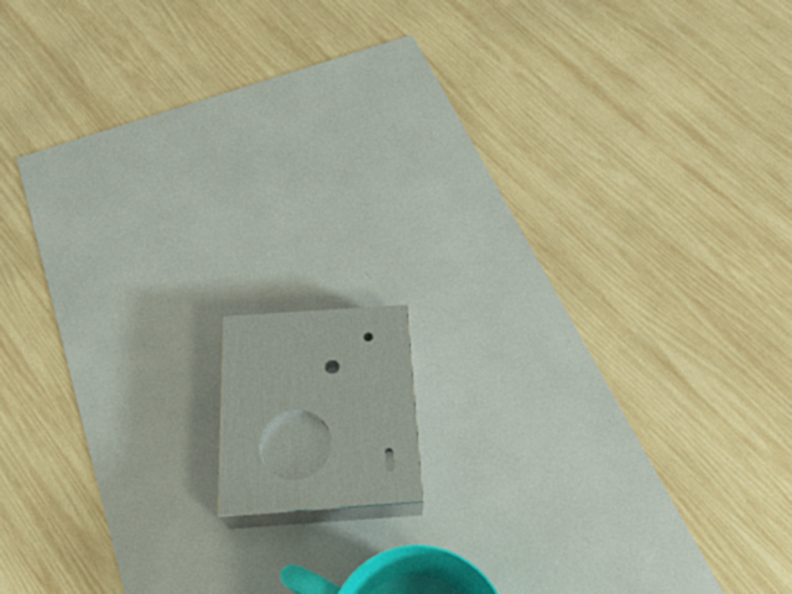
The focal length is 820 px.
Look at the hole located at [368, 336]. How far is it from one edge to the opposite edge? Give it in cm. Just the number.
0.5
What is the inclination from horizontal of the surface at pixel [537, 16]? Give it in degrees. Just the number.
0
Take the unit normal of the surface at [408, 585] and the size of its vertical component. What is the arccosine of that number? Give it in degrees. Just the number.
0
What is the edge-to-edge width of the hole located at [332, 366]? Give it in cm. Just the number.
0.8
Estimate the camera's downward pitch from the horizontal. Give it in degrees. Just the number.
64
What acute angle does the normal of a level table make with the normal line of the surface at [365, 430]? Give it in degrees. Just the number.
0
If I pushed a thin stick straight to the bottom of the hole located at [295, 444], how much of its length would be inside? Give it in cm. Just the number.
0.7
